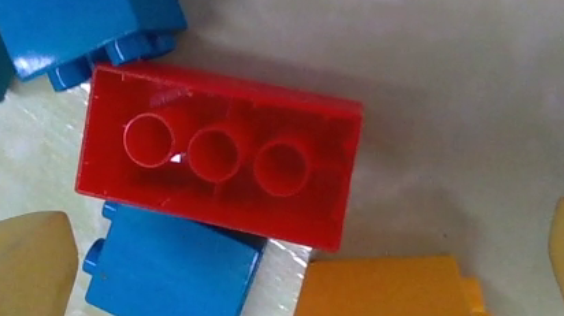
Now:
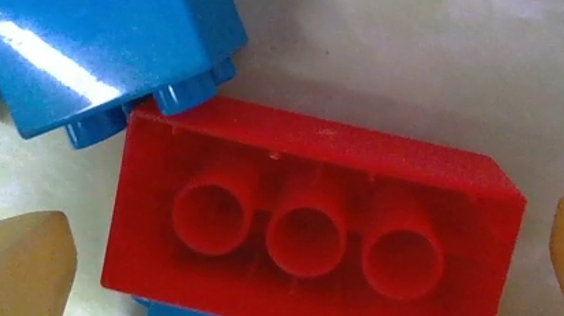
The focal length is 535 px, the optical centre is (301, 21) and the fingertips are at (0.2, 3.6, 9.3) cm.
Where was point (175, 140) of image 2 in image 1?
[124, 85]
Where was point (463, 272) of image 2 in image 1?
[325, 179]
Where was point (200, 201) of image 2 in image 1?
[142, 129]
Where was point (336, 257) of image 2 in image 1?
[235, 167]
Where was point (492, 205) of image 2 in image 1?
[340, 123]
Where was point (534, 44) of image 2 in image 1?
[393, 20]
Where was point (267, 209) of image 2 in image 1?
[188, 134]
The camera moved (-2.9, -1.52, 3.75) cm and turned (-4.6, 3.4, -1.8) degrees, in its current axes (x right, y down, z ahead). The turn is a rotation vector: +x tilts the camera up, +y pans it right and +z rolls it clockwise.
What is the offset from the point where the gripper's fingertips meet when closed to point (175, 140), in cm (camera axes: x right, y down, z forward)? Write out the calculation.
Match in image 1: (124, 85)
Lens distortion: small
With the camera's turn undone = (124, 85) rotated by (4.6, -3.4, 1.8) degrees = (88, 37)
Disparity in y = 37 - 140 = -103 px
Pixels from centre = 37 - 21 = 16 px
Depth = (focal length × move down - pixels from centre × move ahead) / disparity = (535 × (-1.52) - 16 × 3.75) / (-103) = (-813.2 - 60) / (-103) = -873.2 / (-103) = 8.5 cm
Right of the camera = (x - centre x) × depth / focal length = (175 - 301) × 8.5 / 535 = -2.0 cm
Down from the camera = (y - centre y) × depth / focal length = (140 - 21) × 8.5 / 535 = 1.9 cm
Offset = (right, down, depth) - fingertips = (-2.0, 1.9, 8.5) - (0.2, 3.6, 9.3) = (-2.2, -1.7, -0.8) cm
Would the fingertips close on that exact spot? no
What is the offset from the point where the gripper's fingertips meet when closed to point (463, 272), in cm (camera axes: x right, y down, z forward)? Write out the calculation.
Match in image 1: (325, 179)
Lens distortion: small
With the camera's turn undone = (325, 179) rotated by (4.6, -3.4, 1.8) degrees = (289, 133)
Disparity in x = 289 - 463 = -174 px
Pixels from centre = 289 - 301 = -12 px
Depth = (focal length × move right - pixels from centre × move ahead) / disparity = (535 × (-2.9) - (-12) × 3.75) / (-174) = (-1551.5 - (-45)) / (-174) = -1506.5 / (-174) = 8.7 cm
Right of the camera = (x - centre x) × depth / focal length = (463 - 301) × 8.7 / 535 = 2.6 cm
Down from the camera = (y - centre y) × depth / focal length = (272 - 21) × 8.7 / 535 = 4.1 cm
Offset = (right, down, depth) - fingertips = (2.6, 4.1, 8.7) - (0.2, 3.6, 9.3) = (2.4, 0.5, -0.6) cm
Would the fingertips close on that exact spot? maybe
